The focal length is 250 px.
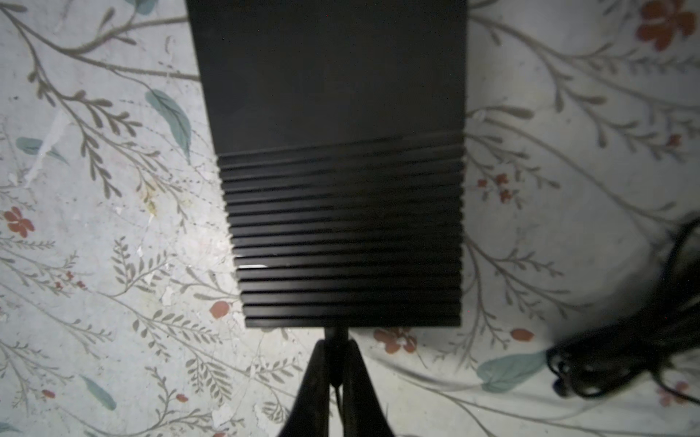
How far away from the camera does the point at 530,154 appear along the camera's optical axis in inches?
3.24

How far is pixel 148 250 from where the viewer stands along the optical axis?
0.362 ft

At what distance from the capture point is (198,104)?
9.2 cm

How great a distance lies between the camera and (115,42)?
0.294 feet

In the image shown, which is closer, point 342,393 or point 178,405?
point 342,393

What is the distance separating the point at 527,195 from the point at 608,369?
0.230 feet

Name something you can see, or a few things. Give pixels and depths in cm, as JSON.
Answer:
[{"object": "small black plug", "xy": [335, 334], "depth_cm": 8.4}]

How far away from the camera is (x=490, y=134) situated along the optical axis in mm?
82

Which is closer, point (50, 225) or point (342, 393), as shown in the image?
point (342, 393)

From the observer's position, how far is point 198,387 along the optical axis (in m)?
0.13

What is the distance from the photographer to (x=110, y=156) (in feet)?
0.33

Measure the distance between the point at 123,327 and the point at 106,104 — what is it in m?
0.10

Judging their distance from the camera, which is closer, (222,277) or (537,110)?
(537,110)

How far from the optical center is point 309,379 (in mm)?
71

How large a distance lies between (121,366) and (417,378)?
15.2cm

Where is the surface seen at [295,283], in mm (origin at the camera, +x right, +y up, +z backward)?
(-13, -20, -75)

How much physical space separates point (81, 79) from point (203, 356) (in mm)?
123

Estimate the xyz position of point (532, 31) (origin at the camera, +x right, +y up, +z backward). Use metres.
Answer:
(0.059, 0.051, -0.074)
